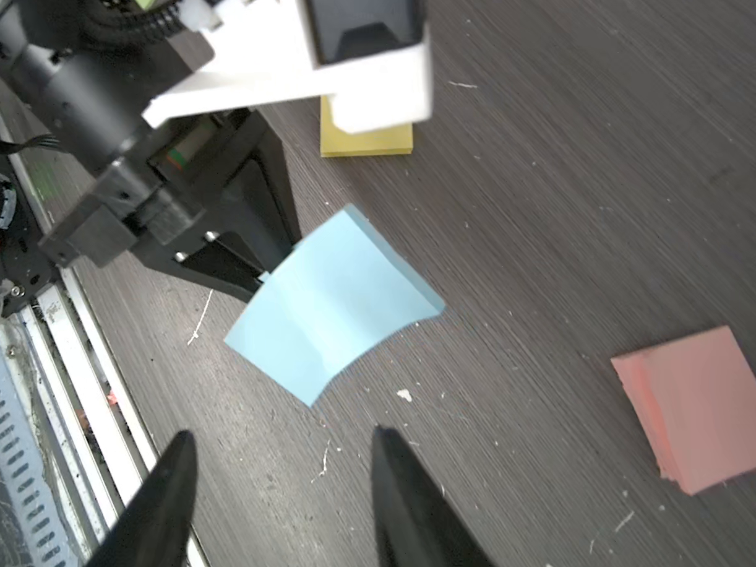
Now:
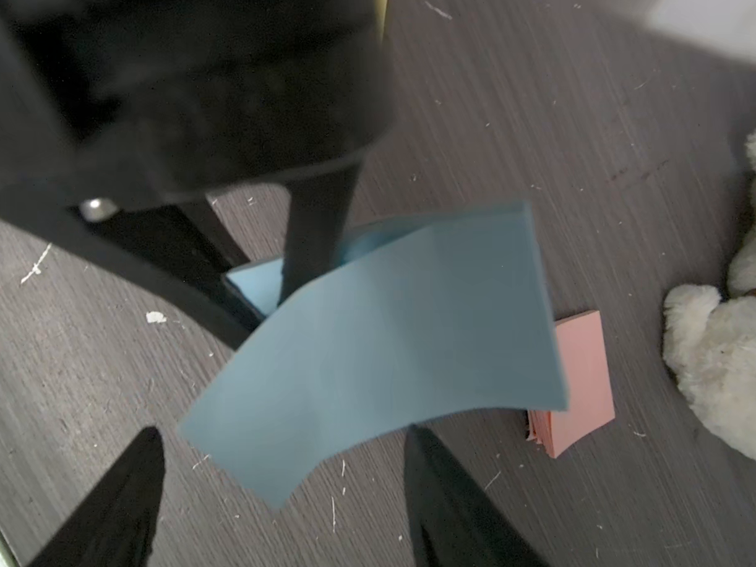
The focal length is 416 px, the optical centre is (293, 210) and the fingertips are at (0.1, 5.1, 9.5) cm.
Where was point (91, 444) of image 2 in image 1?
[238, 458]
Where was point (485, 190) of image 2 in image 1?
[545, 222]
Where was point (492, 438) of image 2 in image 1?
[613, 473]
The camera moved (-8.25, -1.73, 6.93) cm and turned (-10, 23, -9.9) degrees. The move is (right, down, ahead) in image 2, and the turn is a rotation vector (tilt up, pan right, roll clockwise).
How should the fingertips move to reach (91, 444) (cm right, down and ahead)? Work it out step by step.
Same point in image 1: (238, 458)
Lens distortion: small, but non-square pixels can throw off triangulation
Estimated depth ≈ 23.2 cm
Right of the camera ≈ -11.2 cm
Down from the camera ≈ 12.2 cm
From the fingertips = (right, down, depth) - fingertips = (-11.2, 12.2, 23.2) - (0.1, 5.1, 9.5) = (-11.3, 7.1, 13.7) cm
Between the fingers? no
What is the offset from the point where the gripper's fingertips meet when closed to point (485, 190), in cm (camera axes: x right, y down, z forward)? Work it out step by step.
Same point in image 1: (545, 222)
Lens distortion: small
Corrected for the turn = (545, 222) rotated by (10, -23, 9.9) degrees = (355, 176)
Disparity in x = 355 - 485 = -130 px
Pixels from centre = 355 - 293 = 62 px
Depth = (focal length * move right - pixels from centre * move ahead) / disparity = (416 * (-8.25) - 62 * 6.93) / (-130) = (-3432 - 429.66) / (-130) = -3861.66 / (-130) = 29.7 cm
Right of the camera ≈ 13.8 cm
Down from the camera ≈ -1.3 cm
From the fingertips = (right, down, depth) - fingertips = (13.8, -1.3, 29.7) - (0.1, 5.1, 9.5) = (13.7, -6.4, 20.2) cm
Between the fingers? no
